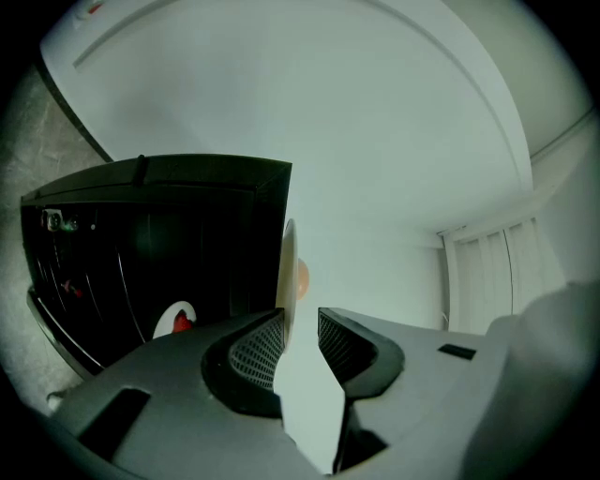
Question: The surface at (247, 120) nearer to the lens than the surface at (283, 363)?
Answer: yes

Question: The surface at (393, 131) nearer to the lens than the surface at (378, 306)?
Answer: yes

Question: The surface at (382, 146) nearer to the lens than the surface at (386, 231)?
Answer: yes

Question: Where along the depth axis is the surface at (367, 247), counting from the camera in millimeters? Tell me briefly.
Answer: 983 millimeters or so.

Question: how far is the surface at (378, 306) from the surface at (367, 247) in real life
Measure in millimeters. Tell me briefly.
Answer: Somewhere around 435 millimeters.

Question: How much is the distance from the surface at (283, 363) to the surface at (247, 120) in millimeters? Tell me briefly.
Answer: Estimated: 1195 millimeters.

